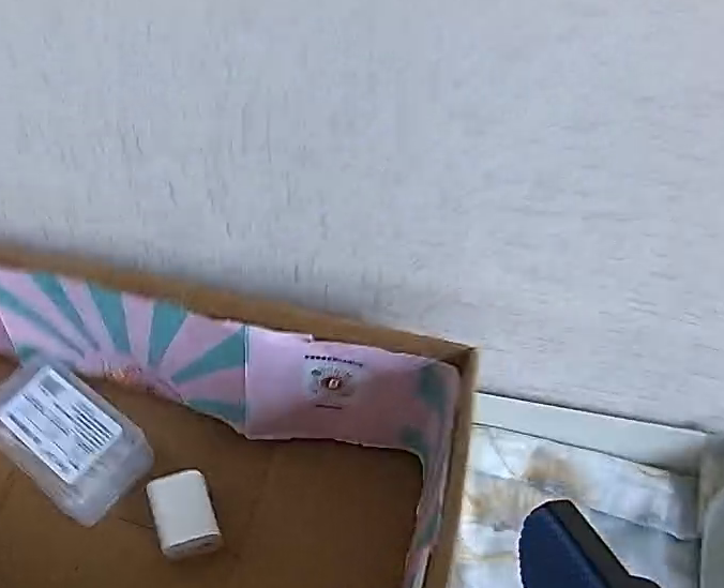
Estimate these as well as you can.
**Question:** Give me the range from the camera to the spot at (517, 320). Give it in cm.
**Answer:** Maybe 30.0 centimeters.

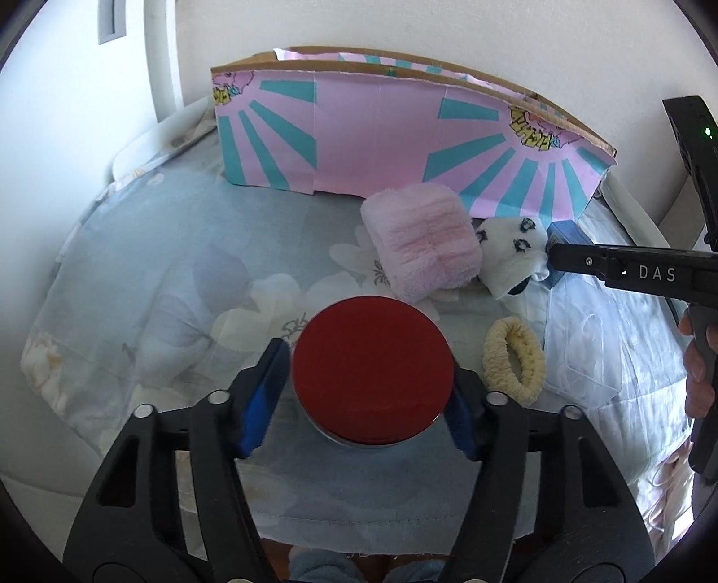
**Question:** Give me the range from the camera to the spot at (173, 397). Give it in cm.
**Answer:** Maybe 10.7 centimeters.

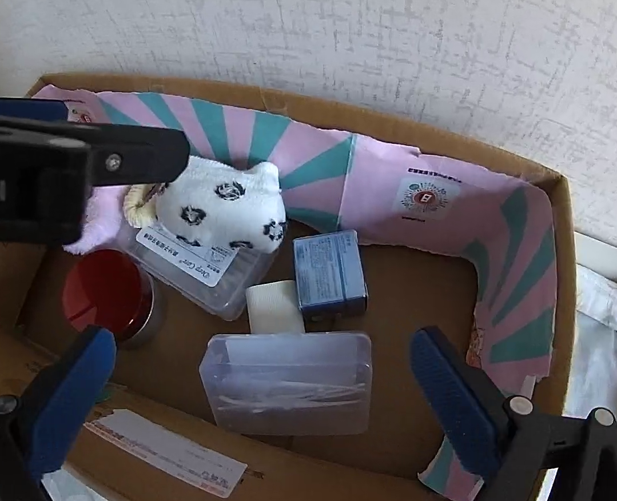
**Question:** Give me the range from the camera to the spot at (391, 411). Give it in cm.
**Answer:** Maybe 20.8 centimeters.

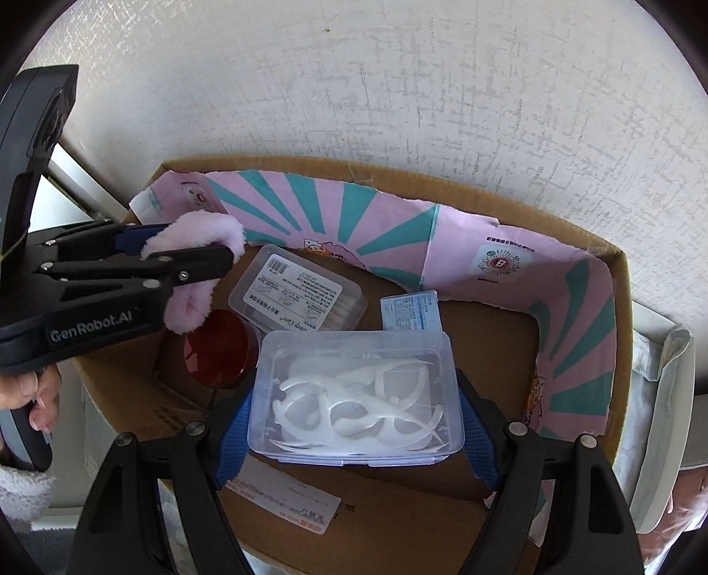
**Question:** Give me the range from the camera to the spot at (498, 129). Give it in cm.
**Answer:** Maybe 8.6 centimeters.

